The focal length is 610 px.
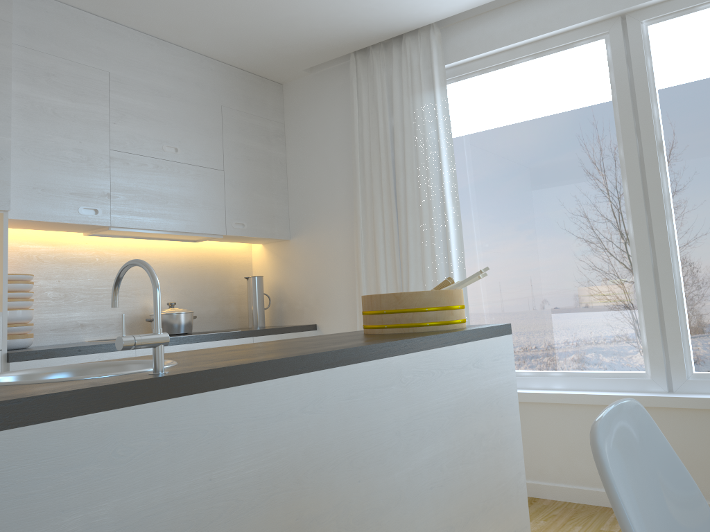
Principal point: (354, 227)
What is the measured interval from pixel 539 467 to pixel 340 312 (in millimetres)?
1520

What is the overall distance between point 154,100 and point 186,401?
2.83 metres

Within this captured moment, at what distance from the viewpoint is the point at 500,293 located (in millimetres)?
3505

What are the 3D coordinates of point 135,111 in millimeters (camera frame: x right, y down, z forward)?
(-1232, -649, 3446)

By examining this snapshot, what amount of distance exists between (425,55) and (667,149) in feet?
4.88

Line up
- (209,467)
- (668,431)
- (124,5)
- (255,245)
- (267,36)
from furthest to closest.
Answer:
1. (255,245)
2. (267,36)
3. (124,5)
4. (668,431)
5. (209,467)

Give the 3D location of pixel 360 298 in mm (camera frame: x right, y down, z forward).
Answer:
(33, 448, 3872)

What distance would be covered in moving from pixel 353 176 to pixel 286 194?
0.64 metres

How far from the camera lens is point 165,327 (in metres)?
3.61

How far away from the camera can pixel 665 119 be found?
10.0ft

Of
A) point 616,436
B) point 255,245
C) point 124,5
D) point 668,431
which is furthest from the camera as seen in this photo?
point 255,245

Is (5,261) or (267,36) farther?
(267,36)

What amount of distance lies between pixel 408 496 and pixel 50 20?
285 cm

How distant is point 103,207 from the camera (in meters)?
3.21

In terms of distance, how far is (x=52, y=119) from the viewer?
120 inches

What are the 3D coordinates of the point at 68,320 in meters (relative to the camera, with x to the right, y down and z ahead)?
(-1.58, 0.51, 3.38)

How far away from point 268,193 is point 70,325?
1511 mm

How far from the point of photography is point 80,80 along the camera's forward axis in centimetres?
320

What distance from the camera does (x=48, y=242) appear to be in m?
3.35

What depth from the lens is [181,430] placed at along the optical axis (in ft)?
3.50

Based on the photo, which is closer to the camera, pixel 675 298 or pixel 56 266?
pixel 675 298

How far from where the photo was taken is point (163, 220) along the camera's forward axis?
3.50 m
